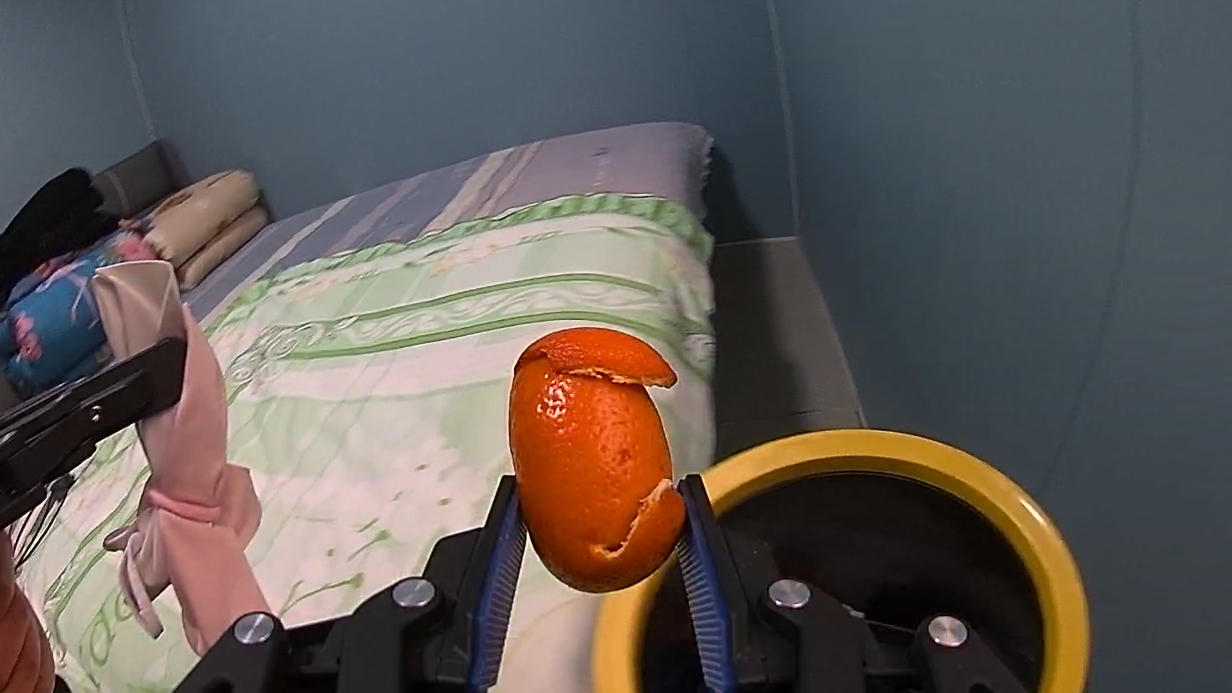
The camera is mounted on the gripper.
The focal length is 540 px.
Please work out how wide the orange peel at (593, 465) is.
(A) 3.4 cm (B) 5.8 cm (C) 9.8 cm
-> A
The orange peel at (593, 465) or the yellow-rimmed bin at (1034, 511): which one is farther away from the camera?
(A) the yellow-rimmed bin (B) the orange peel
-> A
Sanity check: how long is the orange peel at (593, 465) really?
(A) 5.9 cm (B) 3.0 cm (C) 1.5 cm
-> A
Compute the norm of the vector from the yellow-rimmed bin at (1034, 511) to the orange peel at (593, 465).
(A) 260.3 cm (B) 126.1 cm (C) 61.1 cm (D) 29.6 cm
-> D
